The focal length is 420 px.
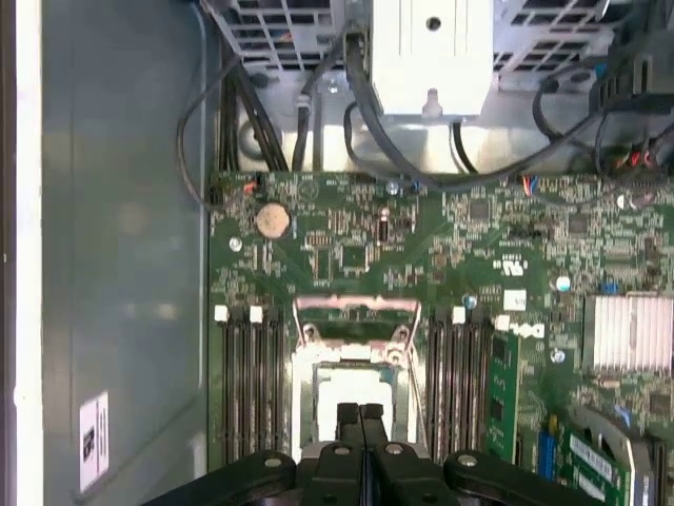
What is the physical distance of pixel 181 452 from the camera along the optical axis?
0.23 m

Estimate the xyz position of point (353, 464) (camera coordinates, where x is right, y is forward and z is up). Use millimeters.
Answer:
(5, 101, -50)

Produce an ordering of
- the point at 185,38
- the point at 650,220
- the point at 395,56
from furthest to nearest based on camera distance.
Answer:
the point at 650,220 → the point at 185,38 → the point at 395,56

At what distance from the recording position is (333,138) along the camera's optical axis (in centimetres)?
26.5

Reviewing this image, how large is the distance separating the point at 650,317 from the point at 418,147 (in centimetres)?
16.7

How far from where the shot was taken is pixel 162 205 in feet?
0.65

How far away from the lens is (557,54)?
0.746ft

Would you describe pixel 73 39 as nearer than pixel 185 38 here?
Yes

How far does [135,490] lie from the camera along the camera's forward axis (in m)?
0.18

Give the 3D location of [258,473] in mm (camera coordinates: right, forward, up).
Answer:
(-18, 100, -52)

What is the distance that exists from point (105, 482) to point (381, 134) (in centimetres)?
18.0

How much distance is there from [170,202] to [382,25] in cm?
12.7

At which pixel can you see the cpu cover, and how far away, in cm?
[364, 302], 25.1 cm

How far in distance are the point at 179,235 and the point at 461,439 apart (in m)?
0.20

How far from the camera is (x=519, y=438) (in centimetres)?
25.0

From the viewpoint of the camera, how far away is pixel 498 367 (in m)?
0.23

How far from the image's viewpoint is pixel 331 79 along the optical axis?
0.26 metres

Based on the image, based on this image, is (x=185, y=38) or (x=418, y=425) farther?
(x=418, y=425)
